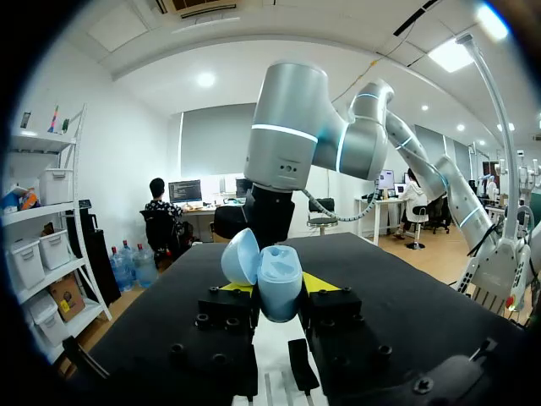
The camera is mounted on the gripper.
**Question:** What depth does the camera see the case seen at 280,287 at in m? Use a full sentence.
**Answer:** In this image, the depth of the case seen at 280,287 is roughly 0.09 meters.

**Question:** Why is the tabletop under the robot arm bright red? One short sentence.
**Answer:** The tabletop isn't red, it's black.

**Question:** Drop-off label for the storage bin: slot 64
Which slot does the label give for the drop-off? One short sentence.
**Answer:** The label gives slot 64.

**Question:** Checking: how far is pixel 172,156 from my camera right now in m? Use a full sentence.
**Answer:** As far as I can tell, pixel 172,156 is 2.71 meters from the camera.

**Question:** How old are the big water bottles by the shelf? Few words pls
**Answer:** Can't tell from a photo.

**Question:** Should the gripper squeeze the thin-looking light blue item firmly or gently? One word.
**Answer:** Gently

